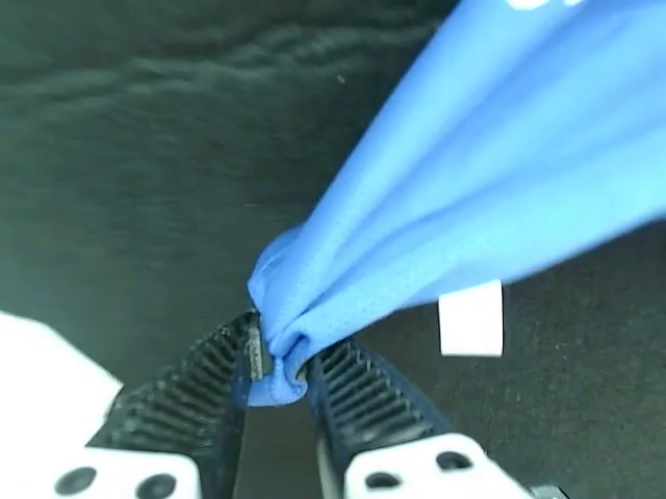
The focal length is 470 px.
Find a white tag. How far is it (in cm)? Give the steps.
Pixel: (470, 319)
Edges: (439, 320), (503, 318)
Size in the image = sqrt((503 - 439)**2 + (320 - 318)**2) = 64 px
Real size ~ 2.2 cm
Depth = focal length * real size / size in the image = 470 * 2.2 / 64 = 16.2 cm
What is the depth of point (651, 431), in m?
0.189
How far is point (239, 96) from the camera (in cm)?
13.9
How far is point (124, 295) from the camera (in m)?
0.171
